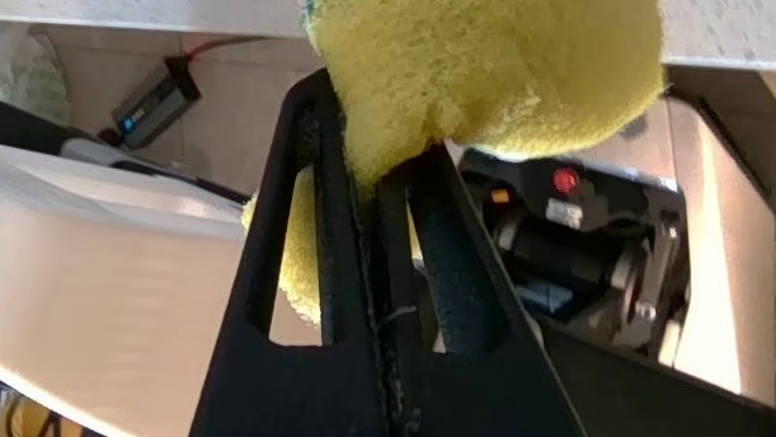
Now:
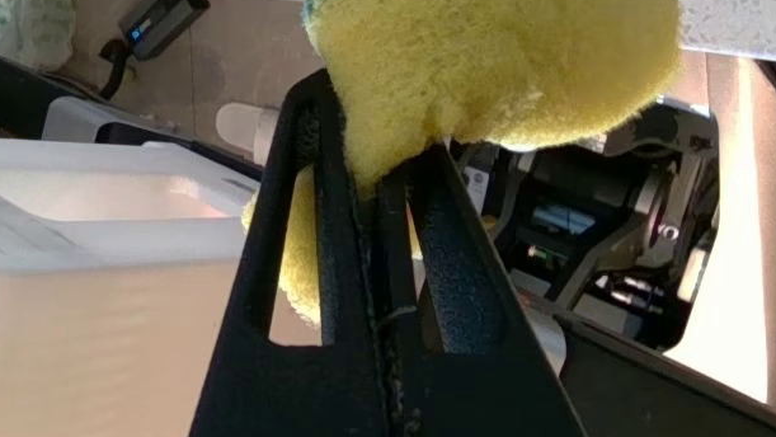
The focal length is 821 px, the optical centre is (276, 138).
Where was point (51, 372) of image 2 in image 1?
[86, 319]
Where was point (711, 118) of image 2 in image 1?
[679, 192]
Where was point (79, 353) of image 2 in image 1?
[110, 306]
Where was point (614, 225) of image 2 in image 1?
[591, 298]
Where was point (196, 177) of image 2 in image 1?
[201, 199]
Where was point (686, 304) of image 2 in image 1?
hidden
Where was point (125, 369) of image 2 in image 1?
[147, 329]
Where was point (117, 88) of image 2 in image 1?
hidden
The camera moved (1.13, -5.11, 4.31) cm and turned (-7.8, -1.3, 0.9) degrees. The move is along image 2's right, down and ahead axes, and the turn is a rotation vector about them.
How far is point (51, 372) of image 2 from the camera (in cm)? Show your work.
Match in image 1: (86, 319)
Lens distortion: small
Without the rotation = (86, 319) rotated by (7.8, 1.3, -0.9) degrees = (111, 207)
Disparity in y = 207 - 372 = -165 px
Pixels from centre = 207 - 138 = 69 px
Depth = (focal length * move down - pixels from centre * move ahead) / disparity = (821 * (-5.11) - 69 * 4.31) / (-165) = (-4195.31 - 297.39) / (-165) = -4492.7 / (-165) = 27.2 cm
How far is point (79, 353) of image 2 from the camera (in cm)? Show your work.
Match in image 1: (110, 306)
Lens distortion: small
Without the rotation = (110, 306) rotated by (7.8, 1.3, -0.9) degrees = (134, 194)
Disparity in y = 194 - 353 = -159 px
Pixels from centre = 194 - 138 = 56 px
Depth = (focal length * move down - pixels from centre * move ahead) / disparity = (821 * (-5.11) - 56 * 4.31) / (-159) = (-4195.31 - 241.36) / (-159) = -4436.67 / (-159) = 27.9 cm
